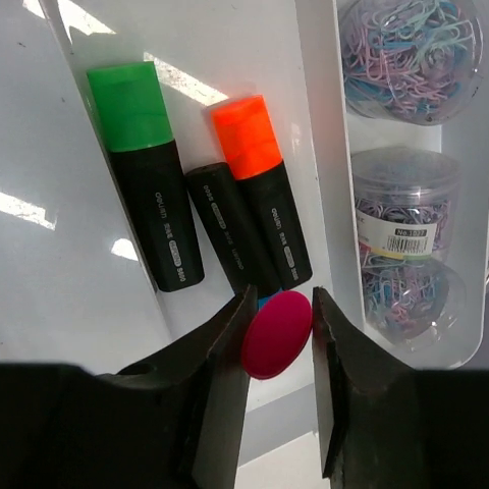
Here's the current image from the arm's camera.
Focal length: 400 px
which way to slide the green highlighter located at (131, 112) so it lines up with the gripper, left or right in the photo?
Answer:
right
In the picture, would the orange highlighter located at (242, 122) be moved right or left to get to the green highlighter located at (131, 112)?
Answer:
left
